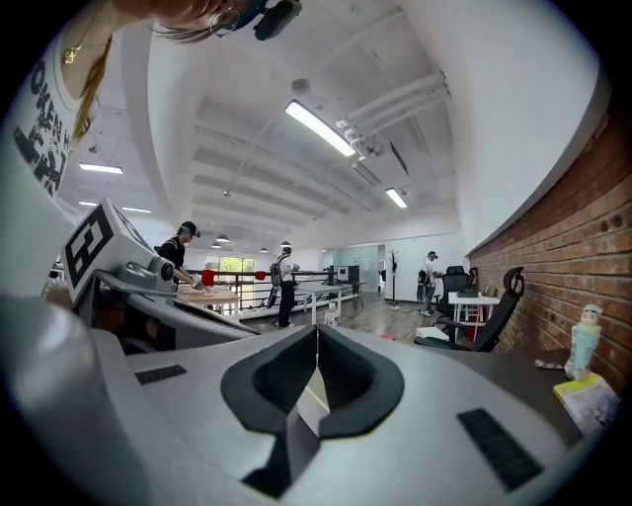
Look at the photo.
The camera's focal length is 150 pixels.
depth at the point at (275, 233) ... 638 cm
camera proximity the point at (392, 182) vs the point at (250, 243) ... the point at (392, 182)
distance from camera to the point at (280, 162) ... 293 cm
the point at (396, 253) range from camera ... 473 cm
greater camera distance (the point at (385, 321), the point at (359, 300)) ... the point at (359, 300)
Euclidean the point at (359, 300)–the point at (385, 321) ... 203 cm
